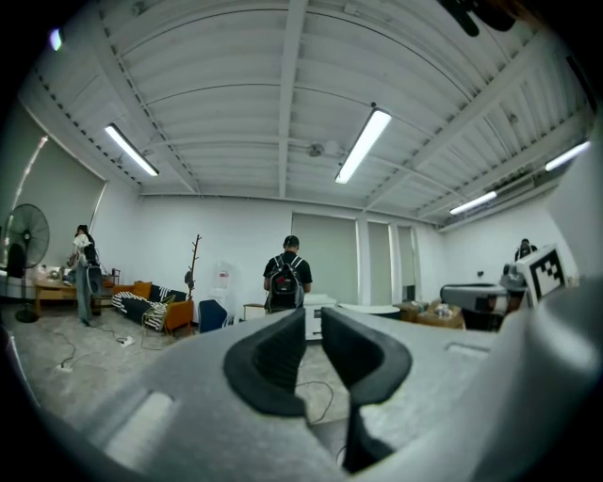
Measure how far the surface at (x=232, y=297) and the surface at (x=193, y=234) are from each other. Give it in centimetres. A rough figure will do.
146

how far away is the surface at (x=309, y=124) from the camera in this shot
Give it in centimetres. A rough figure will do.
141

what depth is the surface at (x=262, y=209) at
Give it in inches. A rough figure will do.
112

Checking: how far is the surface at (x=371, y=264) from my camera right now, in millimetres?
3088

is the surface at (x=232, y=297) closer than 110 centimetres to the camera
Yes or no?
No.

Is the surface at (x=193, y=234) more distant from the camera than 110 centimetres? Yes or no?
Yes.

